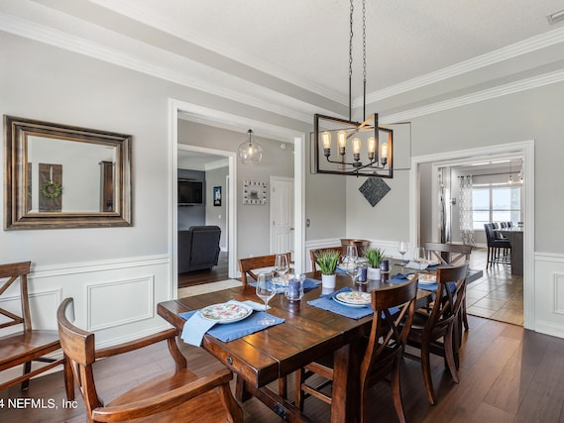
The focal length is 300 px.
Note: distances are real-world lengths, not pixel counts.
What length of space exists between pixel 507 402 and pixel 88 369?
249cm

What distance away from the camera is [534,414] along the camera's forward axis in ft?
6.13

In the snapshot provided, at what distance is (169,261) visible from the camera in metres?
3.08

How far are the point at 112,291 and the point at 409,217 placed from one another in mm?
3687

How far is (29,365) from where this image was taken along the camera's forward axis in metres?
2.11

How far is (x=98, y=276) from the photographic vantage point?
2661 mm

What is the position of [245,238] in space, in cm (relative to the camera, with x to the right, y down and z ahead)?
(-70, 52, 577)

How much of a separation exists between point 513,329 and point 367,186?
2.51m

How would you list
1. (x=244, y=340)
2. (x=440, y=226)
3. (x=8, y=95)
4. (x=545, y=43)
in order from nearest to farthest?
(x=244, y=340) → (x=8, y=95) → (x=545, y=43) → (x=440, y=226)

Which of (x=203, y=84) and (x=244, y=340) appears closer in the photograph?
(x=244, y=340)

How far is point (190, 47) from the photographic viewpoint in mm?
2841

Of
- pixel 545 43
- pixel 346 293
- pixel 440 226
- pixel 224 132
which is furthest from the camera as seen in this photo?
pixel 440 226

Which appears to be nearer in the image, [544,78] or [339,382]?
[339,382]

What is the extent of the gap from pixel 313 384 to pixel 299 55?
314 cm

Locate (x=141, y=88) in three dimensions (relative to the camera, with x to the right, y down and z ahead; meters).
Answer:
(-1.35, -1.18, 2.89)

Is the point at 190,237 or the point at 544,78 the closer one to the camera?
the point at 544,78

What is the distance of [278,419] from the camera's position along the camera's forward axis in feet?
6.15

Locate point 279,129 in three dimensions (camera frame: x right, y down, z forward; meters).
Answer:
(-0.04, -1.12, 4.06)

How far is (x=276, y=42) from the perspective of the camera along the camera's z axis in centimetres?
297

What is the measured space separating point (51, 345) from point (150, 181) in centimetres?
156

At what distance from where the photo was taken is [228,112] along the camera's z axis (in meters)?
3.50

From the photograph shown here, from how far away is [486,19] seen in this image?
8.43ft

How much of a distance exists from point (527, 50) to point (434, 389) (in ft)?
10.7
